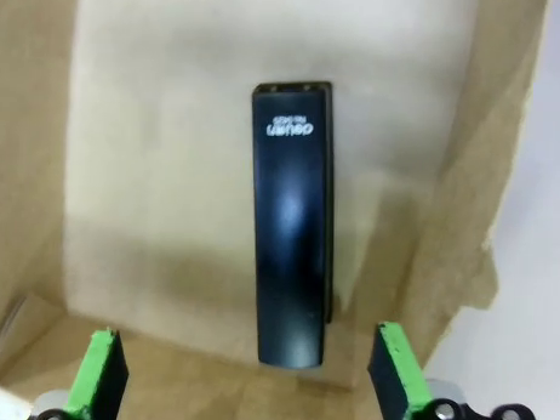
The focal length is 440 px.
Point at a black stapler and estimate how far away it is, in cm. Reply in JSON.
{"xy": [292, 238], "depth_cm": 16.9}
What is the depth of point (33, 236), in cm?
21.0
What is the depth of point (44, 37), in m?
0.17
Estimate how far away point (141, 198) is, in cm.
22.1
